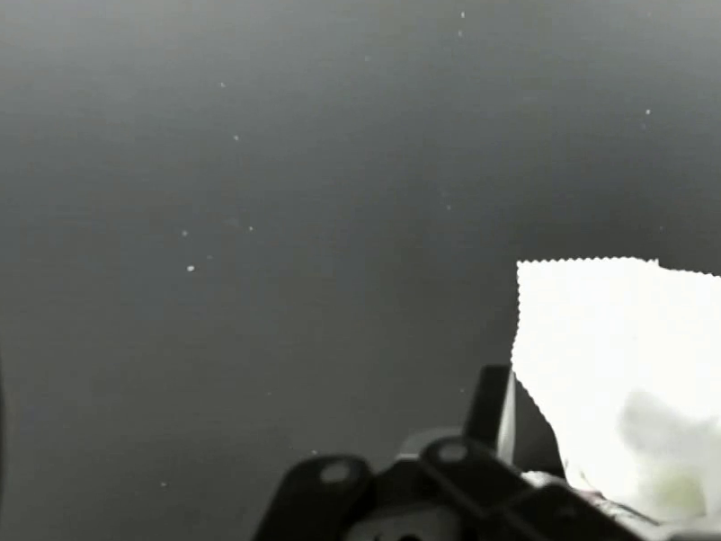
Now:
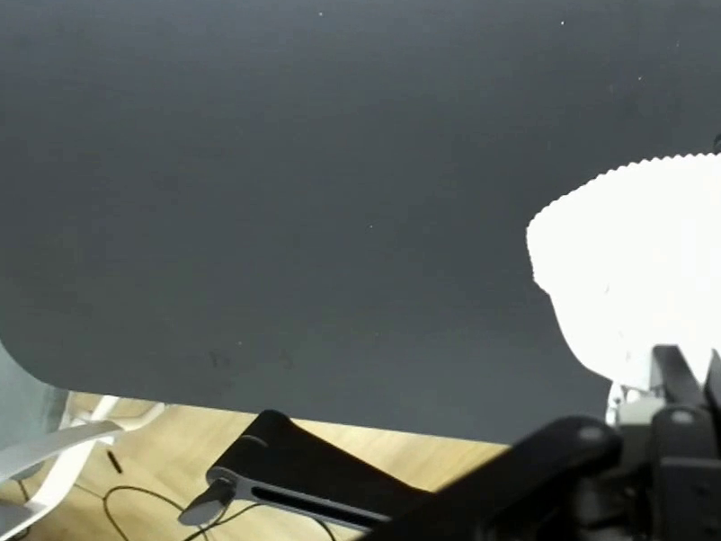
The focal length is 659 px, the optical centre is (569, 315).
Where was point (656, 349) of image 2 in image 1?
moved
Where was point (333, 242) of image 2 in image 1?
out of view
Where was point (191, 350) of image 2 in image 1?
out of view
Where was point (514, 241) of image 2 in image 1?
out of view
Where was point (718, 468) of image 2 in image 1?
on the gripper
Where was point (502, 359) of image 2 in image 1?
out of view
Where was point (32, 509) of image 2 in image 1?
out of view
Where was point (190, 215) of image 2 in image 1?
out of view
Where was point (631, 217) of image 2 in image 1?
out of view
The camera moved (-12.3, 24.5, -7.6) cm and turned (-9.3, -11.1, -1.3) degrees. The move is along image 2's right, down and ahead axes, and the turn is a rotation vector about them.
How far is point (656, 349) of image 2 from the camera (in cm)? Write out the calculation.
In image 1: it moved, so can't triangulate
Estimated depth: about 16.5 cm
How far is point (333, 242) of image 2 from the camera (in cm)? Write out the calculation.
In image 1: out of view, so can't triangulate
Estimated depth: about 51.0 cm
